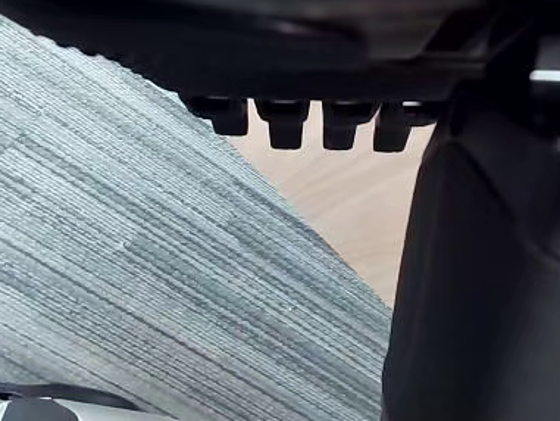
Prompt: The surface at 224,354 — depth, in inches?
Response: The surface at 224,354 sits about 19.1 in away.

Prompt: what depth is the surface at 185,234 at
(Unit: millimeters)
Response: Depth: 500 mm.

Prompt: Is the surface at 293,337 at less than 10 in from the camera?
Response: No.

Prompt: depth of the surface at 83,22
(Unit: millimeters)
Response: The surface at 83,22 sits about 53 mm away.

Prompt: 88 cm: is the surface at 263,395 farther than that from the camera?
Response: No.

